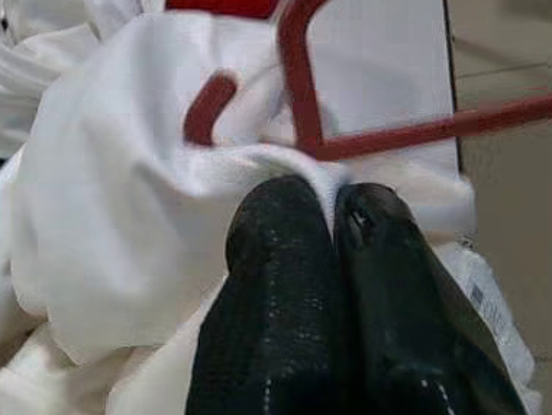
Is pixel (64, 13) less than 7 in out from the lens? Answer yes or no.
No.
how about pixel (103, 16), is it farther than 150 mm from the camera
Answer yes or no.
Yes.
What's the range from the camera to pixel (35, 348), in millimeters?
181
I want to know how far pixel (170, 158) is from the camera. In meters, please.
0.12
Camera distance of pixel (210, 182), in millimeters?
108
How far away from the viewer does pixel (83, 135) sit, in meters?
0.13
